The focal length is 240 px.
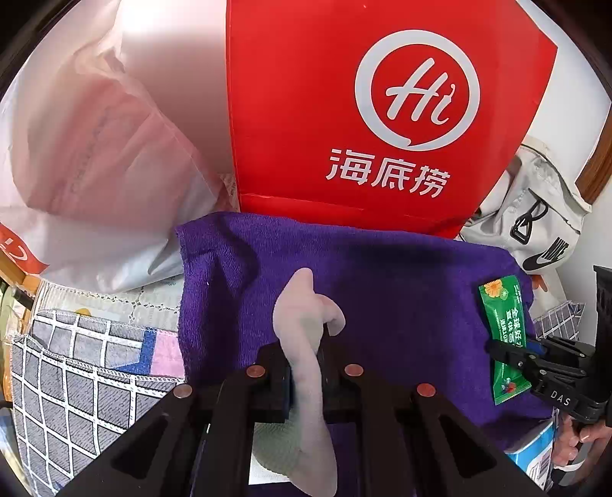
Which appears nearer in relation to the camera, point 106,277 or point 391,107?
point 391,107

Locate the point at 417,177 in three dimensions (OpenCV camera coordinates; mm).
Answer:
(85, -66, 151)

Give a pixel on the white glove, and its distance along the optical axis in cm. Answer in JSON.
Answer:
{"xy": [306, 325], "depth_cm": 9.3}

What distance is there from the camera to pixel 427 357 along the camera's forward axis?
16.9cm

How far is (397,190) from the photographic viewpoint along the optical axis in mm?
163

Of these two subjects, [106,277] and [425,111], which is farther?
[106,277]

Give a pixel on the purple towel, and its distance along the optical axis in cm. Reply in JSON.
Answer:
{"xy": [383, 298], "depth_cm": 19.3}

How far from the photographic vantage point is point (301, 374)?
0.078 meters

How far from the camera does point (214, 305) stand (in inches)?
5.87

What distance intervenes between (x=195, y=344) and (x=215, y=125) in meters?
0.209

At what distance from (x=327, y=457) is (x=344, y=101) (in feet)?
0.551

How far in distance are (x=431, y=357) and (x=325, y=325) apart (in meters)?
0.128

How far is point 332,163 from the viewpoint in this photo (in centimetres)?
14.7

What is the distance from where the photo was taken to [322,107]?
0.369ft

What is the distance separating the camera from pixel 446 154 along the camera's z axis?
13.1cm

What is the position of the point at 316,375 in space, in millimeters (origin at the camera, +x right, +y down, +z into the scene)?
(5, 39, 78)

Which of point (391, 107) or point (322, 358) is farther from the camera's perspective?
point (391, 107)

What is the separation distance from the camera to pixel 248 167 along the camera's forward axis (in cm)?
15.3

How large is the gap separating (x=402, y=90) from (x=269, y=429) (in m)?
0.178
